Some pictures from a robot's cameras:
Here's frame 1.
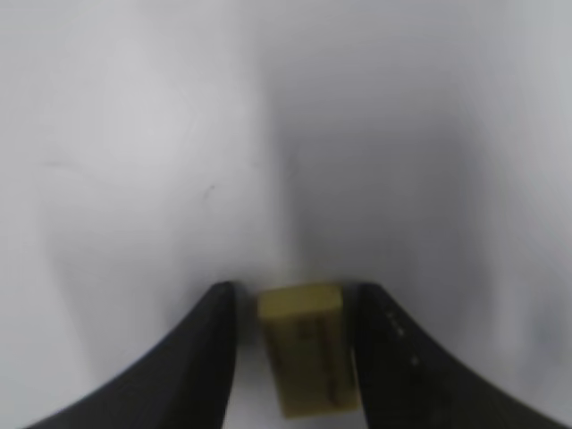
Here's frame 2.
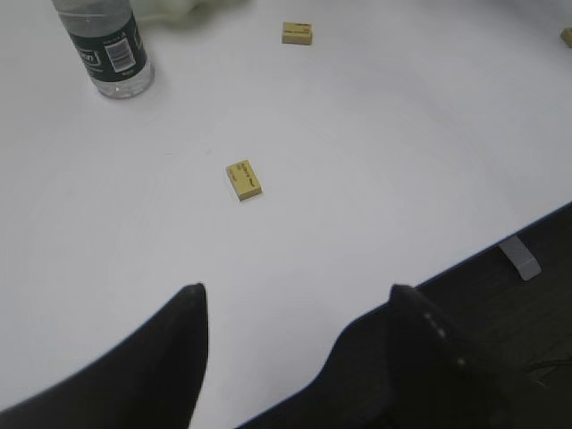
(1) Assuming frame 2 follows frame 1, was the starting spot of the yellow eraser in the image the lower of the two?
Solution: Yes
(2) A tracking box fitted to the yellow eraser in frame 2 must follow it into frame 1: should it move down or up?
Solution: Down
